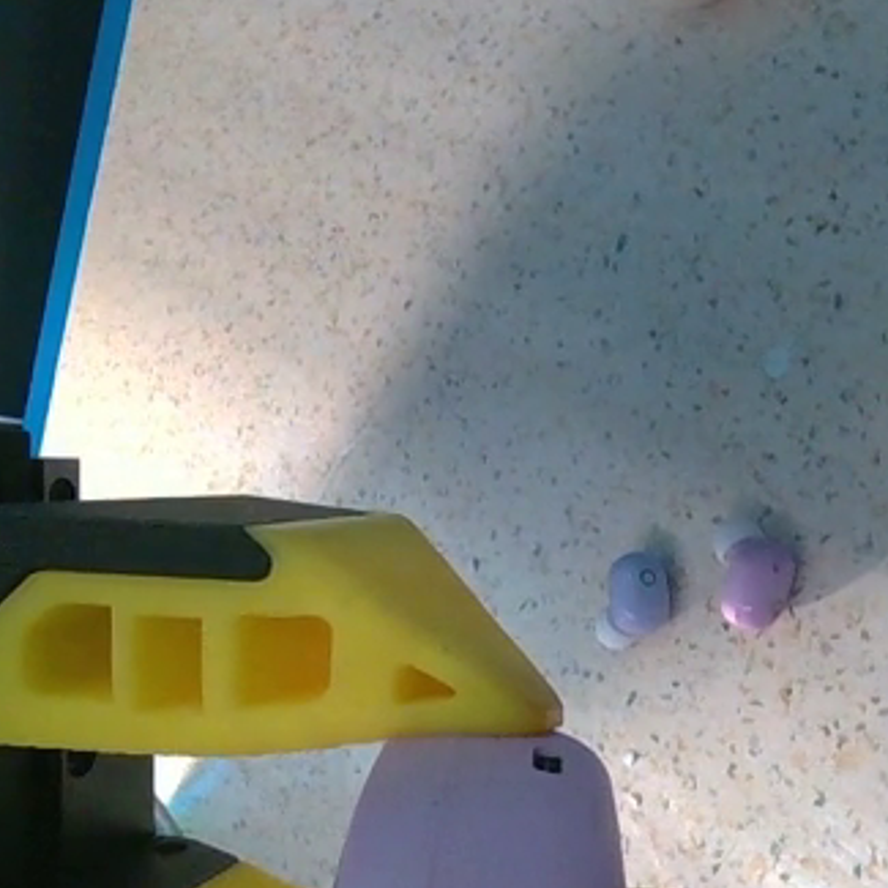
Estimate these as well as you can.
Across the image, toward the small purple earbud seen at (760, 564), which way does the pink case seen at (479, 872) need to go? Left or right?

Right.

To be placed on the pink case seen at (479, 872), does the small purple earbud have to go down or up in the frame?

Down.

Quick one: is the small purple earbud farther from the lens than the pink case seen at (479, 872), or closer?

Farther.

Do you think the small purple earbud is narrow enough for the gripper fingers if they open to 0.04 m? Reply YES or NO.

YES.

